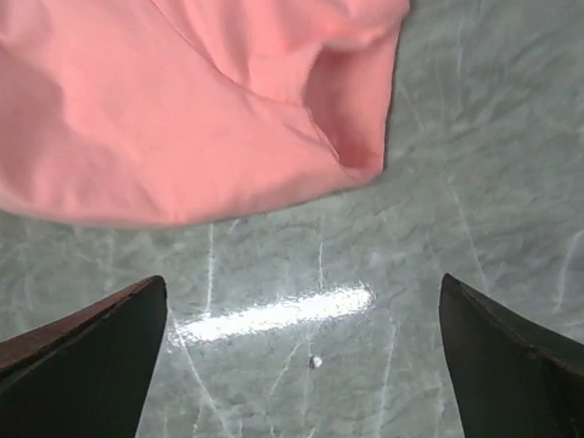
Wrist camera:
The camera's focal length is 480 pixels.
Which of the two, the spot at pixel [489, 3] or the spot at pixel [282, 414], is further from the camera? Answer: The spot at pixel [282, 414] is farther.
Check if the spot at pixel [572, 202] is closer to camera than the spot at pixel [6, 336]. Yes or no? Answer: Yes.
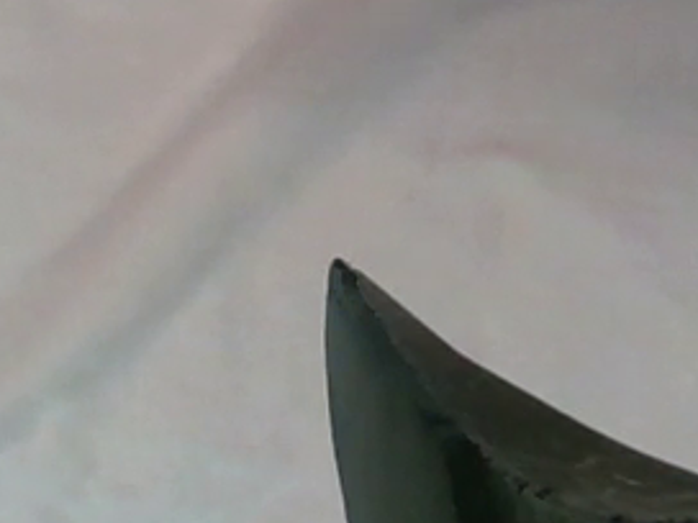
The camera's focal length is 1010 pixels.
Which of the two, the spot at pixel [447, 403] or the spot at pixel [540, 137], is further from the camera? Answer: The spot at pixel [540, 137] is farther.
Check if the spot at pixel [591, 126] is closer to camera than the spot at pixel [121, 339]. Yes or no? Answer: Yes.
